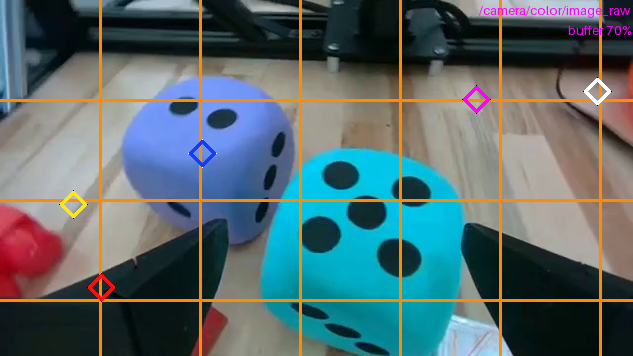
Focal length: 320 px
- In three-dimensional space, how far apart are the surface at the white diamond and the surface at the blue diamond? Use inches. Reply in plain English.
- Going straight from the surface at the white diamond to the surface at the blue diamond covers 14.8 inches.
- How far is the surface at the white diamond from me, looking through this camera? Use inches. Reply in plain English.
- The range from the camera to the surface at the white diamond is 12.4 inches.
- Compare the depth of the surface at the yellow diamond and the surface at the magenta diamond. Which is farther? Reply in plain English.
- Between the surface at the yellow diamond and the surface at the magenta diamond, the object deeper in the scene is the surface at the magenta diamond.
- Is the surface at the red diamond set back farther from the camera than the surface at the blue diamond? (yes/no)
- No.
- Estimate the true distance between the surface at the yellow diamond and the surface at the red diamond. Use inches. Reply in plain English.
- Straight-line distance, the surface at the yellow diamond to the surface at the red diamond: 9.0 inches.
